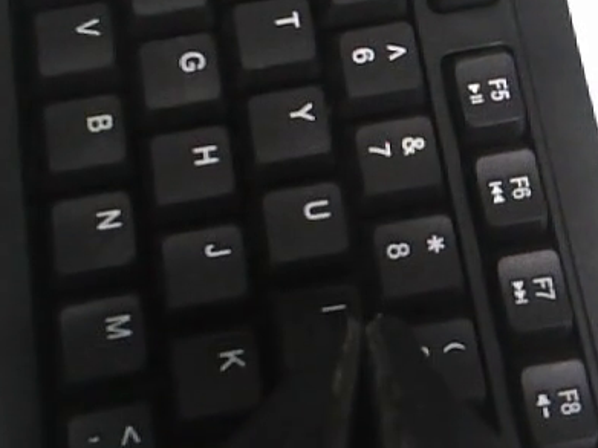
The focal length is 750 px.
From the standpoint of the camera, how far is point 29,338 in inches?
5.42

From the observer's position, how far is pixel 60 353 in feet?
0.447

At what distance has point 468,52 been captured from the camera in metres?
0.143

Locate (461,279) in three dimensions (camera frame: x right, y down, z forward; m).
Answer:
(0.029, 0.010, 0.133)

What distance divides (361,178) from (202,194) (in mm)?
29

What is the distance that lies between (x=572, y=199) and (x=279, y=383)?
0.206ft

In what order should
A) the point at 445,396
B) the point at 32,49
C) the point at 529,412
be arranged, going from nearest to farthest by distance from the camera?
the point at 445,396
the point at 529,412
the point at 32,49

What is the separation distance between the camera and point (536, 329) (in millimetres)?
130

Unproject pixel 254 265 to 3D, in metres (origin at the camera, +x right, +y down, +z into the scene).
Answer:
(-0.008, 0.007, 0.138)

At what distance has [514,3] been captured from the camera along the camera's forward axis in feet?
0.474

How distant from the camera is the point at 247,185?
14.2 centimetres

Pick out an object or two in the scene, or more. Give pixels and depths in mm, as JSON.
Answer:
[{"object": "keyboard", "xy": [202, 64], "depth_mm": 145}]

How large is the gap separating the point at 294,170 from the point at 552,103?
0.166ft

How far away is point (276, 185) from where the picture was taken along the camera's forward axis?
140 millimetres

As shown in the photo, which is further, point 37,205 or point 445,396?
point 37,205

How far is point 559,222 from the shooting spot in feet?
0.444

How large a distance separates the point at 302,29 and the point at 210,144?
28mm

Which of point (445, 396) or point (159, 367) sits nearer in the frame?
point (445, 396)
